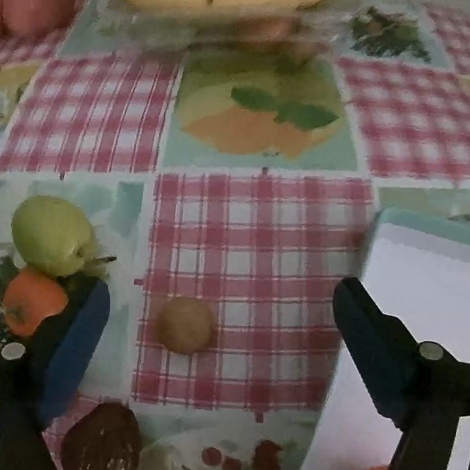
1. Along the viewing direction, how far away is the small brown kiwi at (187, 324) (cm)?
13.9 cm.
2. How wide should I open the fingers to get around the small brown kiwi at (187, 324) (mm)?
26 mm.
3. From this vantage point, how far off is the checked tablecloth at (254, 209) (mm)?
183 mm.
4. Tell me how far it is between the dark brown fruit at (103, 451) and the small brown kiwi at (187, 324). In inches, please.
2.8 in.
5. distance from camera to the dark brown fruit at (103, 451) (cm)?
10.8 cm.
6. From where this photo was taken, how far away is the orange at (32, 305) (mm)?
135 mm.
